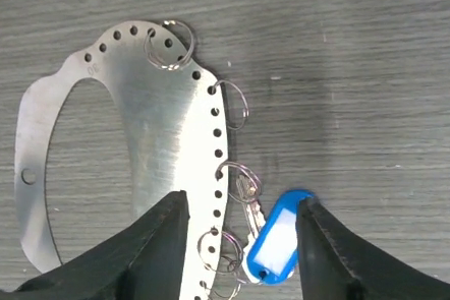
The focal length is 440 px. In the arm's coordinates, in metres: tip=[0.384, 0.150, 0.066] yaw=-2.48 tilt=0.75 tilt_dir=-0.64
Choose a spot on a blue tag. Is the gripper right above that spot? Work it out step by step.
Blue tag: pixel (271, 259)
Going straight down, the gripper lands at: (270, 174)
Offset right in the picture ~ 0.001 m
Offset up in the picture ~ -0.040 m
Picture right, in the arm's axes = (cos(yaw), sin(yaw)) = (cos(-2.48), sin(-2.48)) = (-0.789, -0.614)
Picture up, in the arm's axes = (-sin(yaw), cos(yaw)) = (0.614, -0.789)
Move = offset right * picture right + offset up * picture up = 0.001 * (-0.789, -0.614) + (-0.040) * (0.614, -0.789) = (-0.025, 0.031) m
Target = tip + move = (0.384, 0.150) + (-0.025, 0.031) = (0.359, 0.181) m
Distance to move = sqrt((-0.025)**2 + 0.031**2) = 0.040 m
Lined up (within 0.02 m)? 0.040 >= 0.02, so no
